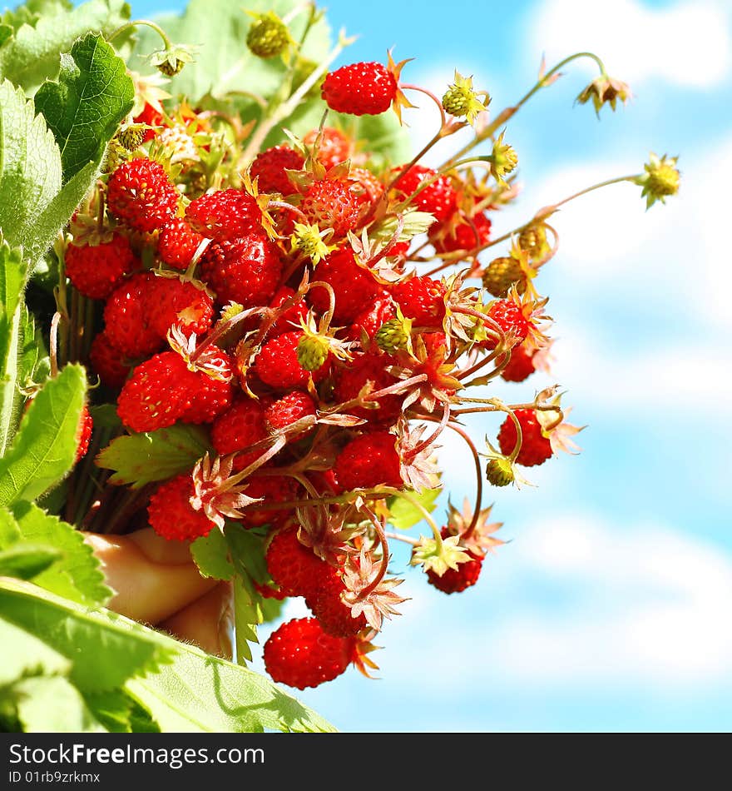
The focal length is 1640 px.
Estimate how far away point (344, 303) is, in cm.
27.8
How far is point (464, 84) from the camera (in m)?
0.277
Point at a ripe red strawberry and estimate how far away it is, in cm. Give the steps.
Location: (307, 654)
Edges: (264, 654), (356, 654)
Size in pixels = 356 - 264 = 92 px
True size ≈ 1.7 cm
Depth = focal length · true size / size in pixels = 1640 · 1.7 / 92 = 30.3 cm
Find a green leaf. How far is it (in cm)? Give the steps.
Location: (86, 101)
Edges: (67, 180), (101, 37)
Size in pixels = √((101 - 67)² + (180 - 37)²) = 147 px
True size ≈ 2.5 cm
Depth = focal length · true size / size in pixels = 1640 · 2.5 / 147 = 27.9 cm
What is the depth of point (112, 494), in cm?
30.3
